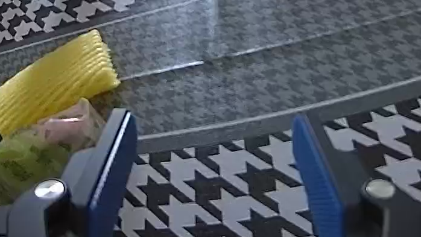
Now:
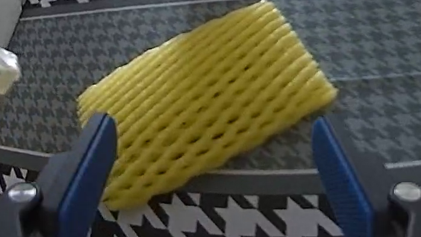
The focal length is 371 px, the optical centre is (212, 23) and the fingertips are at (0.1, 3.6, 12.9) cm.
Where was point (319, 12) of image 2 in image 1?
[137, 30]
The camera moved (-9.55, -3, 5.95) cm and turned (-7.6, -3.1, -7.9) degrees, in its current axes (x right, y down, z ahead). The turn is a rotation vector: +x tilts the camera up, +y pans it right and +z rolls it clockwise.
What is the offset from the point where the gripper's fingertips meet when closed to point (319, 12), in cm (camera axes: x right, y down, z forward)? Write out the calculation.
Match in image 1: (137, 30)
Lens distortion: small
Corrected for the turn = (137, 30) rotated by (7.6, 3.1, 7.9) degrees = (160, -28)
Disparity in x = 160 − 319 = -159 px
Pixels from centre = 160 − 212 = -52 px
Depth = (focal length × move right − pixels from centre × move ahead) ÷ disparity = (371 × (-9.55) − (-52) × 5.95) ÷ (-159) = (-3543.05 − (-309.4)) ÷ (-159) = -3233.65 ÷ (-159) = 20.3 cm
Right of the camera = (x − centre x) × depth ÷ focal length = (319 − 212) × 20.3 ÷ 371 = 5.9 cm
Down from the camera = (y − centre y) × depth ÷ focal length = (12 − 23) × 20.3 ÷ 371 = -0.6 cm
Offset = (right, down, depth) − fingertips = (5.9, -0.6, 20.3) − (0.1, 3.6, 12.9) = (5.8, -4.2, 7.4) cm
Is that point where the fingertips would close? no
